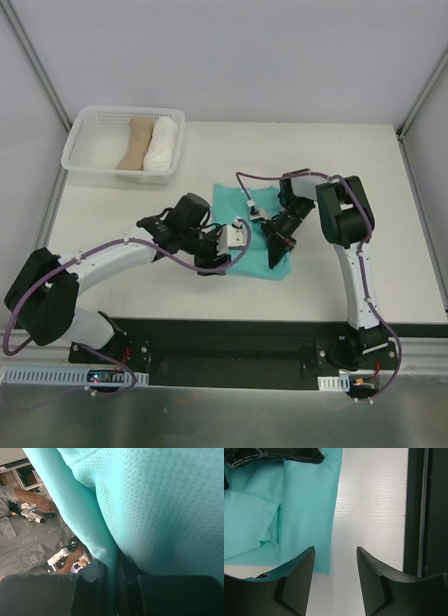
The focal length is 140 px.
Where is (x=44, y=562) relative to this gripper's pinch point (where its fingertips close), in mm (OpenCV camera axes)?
(-492, 198, 812)

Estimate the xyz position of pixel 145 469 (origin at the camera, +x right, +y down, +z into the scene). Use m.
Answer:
(0.015, -0.028, 0.061)

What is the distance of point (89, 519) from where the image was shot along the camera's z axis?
3.86 inches

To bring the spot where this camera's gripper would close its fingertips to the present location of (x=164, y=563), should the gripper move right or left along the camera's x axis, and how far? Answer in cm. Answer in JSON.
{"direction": "right", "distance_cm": 3.4}

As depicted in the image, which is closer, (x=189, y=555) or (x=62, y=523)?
(x=189, y=555)

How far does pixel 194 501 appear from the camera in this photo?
0.200ft

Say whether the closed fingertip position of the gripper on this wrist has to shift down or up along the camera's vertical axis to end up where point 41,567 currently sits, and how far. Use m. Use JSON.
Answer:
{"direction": "down", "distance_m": 0.233}

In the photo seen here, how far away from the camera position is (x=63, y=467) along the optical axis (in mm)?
89

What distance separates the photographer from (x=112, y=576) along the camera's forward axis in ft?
0.30

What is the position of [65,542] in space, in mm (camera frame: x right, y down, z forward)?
(-368, 78, 1048)

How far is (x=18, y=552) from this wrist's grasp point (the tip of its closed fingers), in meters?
0.97

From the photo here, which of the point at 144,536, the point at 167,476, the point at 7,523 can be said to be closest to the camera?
the point at 167,476

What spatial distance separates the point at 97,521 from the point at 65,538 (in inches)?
39.94

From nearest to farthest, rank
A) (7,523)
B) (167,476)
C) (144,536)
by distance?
(167,476), (144,536), (7,523)

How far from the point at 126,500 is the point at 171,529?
29mm

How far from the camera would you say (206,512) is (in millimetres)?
60

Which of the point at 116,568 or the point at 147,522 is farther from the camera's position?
the point at 116,568

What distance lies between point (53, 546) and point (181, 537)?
1044 millimetres

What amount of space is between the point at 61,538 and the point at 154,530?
1.04 m

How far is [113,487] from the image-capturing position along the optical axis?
0.262 ft

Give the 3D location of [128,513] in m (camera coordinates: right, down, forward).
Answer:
(0.009, -0.011, 0.079)

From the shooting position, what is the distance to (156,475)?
6.1 centimetres

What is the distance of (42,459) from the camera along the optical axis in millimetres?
86

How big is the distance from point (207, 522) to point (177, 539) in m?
0.02

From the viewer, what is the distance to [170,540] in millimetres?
77
